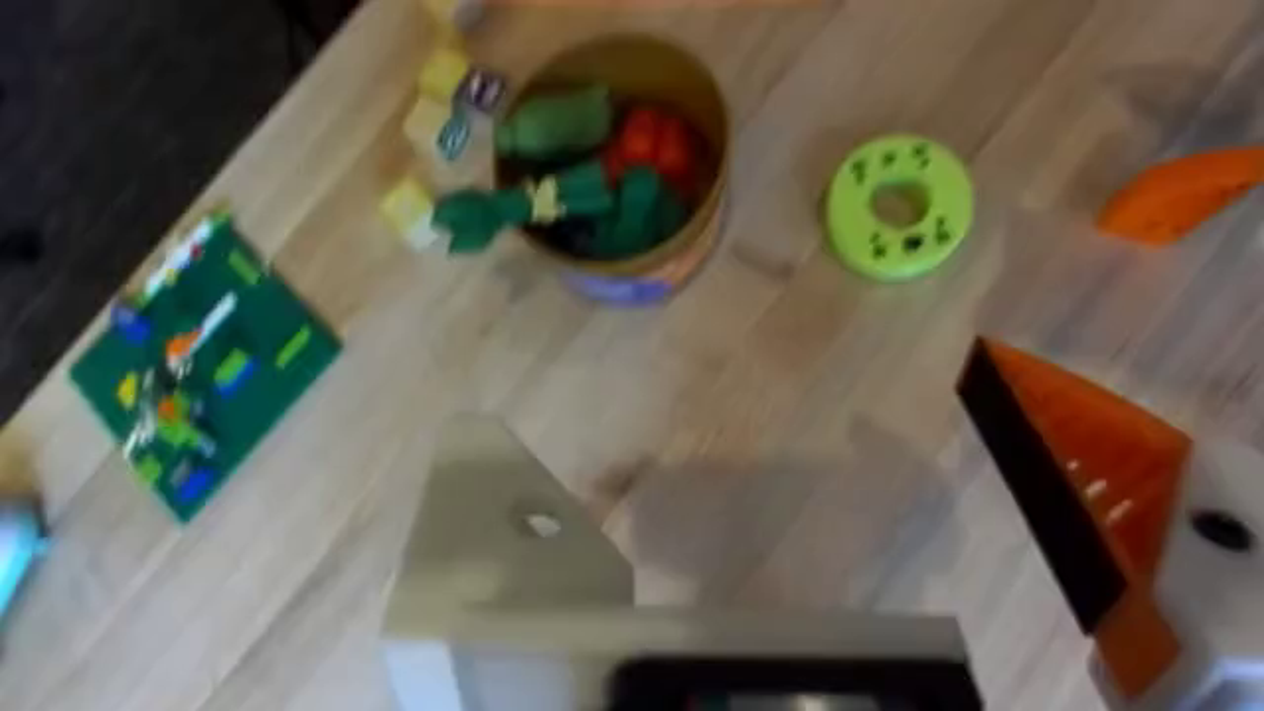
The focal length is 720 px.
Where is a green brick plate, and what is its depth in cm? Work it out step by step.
Position in the image: (198, 366)
Endpoints: (121, 443), (283, 281)
Apparent span = √((283 − 121)² + (443 − 281)²) = 229 px
Actual span ≈ 16.4 cm
Depth = focal length × actual span / apparent span = 720 × 16.4 / 229 = 51.6 cm
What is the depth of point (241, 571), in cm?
48.5
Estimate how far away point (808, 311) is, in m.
0.47
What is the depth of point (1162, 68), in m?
0.47
